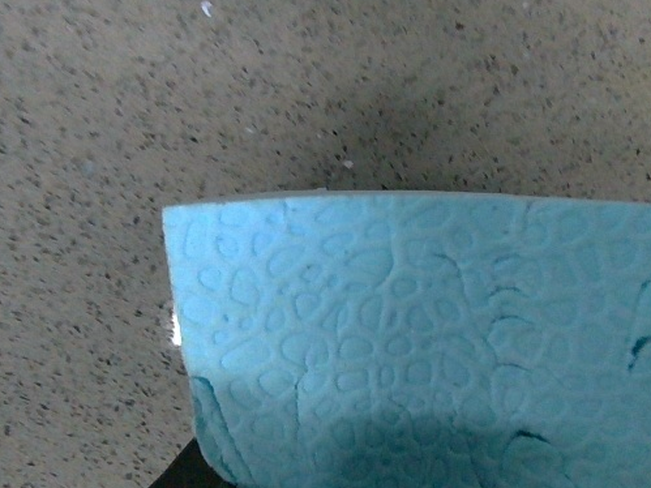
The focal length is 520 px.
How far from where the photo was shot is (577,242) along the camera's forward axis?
0.058 meters

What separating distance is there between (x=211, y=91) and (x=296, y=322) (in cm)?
14.3

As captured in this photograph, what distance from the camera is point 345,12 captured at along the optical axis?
7.23 inches

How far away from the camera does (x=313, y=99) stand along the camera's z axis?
7.30 inches

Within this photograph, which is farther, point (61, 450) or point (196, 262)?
point (61, 450)

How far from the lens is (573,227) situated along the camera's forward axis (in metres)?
0.058

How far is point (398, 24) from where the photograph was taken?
0.603 ft

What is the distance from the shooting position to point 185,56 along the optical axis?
184mm

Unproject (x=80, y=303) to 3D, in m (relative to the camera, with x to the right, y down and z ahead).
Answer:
(-0.088, 0.021, 0.189)

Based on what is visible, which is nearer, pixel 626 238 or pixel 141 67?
pixel 626 238

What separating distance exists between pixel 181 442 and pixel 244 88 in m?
0.131

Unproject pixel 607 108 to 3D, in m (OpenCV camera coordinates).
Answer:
(0.102, -0.049, 0.186)

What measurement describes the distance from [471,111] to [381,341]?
0.146 meters

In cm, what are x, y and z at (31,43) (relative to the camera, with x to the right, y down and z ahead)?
(-9.9, -6.7, 18.4)

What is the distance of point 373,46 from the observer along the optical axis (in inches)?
7.25

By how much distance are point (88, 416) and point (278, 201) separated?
6.67 inches

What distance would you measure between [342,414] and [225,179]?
0.453ft

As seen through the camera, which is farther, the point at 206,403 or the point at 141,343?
the point at 141,343

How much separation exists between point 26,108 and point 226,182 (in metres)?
0.072

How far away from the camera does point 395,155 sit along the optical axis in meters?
0.186

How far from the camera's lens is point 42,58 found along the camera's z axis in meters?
0.184
